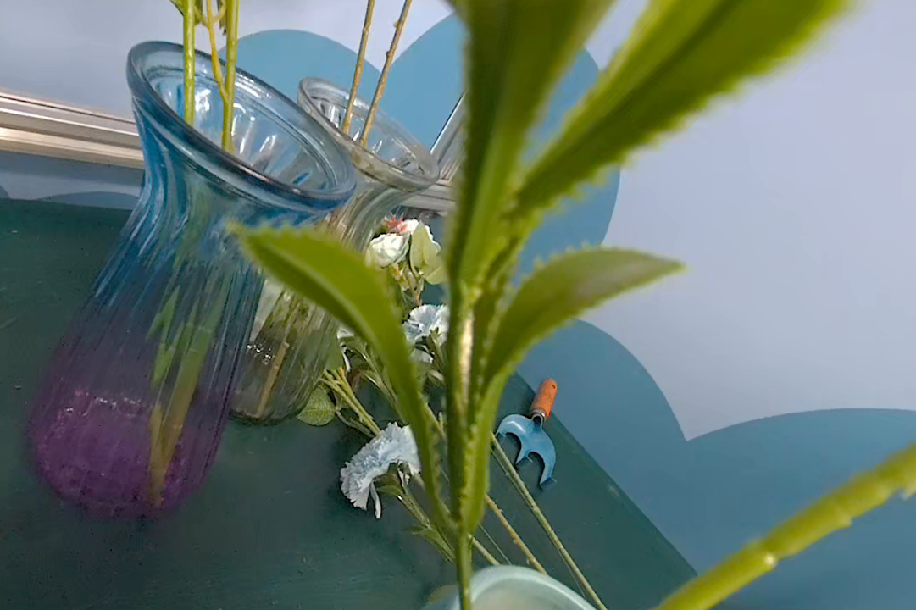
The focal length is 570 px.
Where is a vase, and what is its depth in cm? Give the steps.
Position in the image: (130, 409)
Edge pixels: (132, 515), (253, 77)
Apparent size = sqrt((253 - 132)**2 + (515 - 77)**2) = 454 px
Physical size ~ 22.5 cm
Distance from the camera = focal length * physical size / apparent size = 570 * 22.5 / 454 = 28.2 cm
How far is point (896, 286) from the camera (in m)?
0.534
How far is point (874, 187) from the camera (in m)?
0.529
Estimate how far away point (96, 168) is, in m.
0.478
